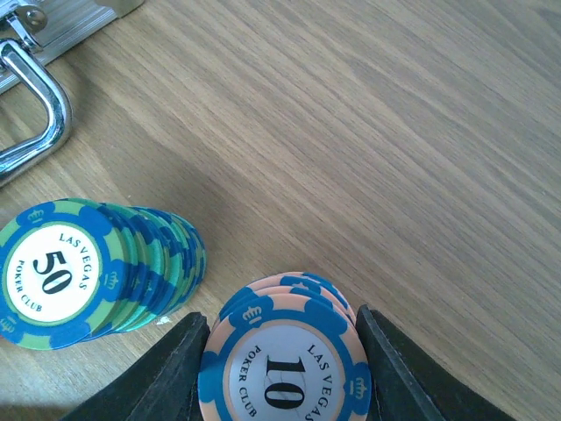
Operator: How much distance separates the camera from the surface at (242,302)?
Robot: Approximately 0.083 meters.
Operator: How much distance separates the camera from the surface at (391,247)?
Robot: Approximately 0.133 meters.
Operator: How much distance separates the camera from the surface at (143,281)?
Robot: Approximately 0.097 meters.
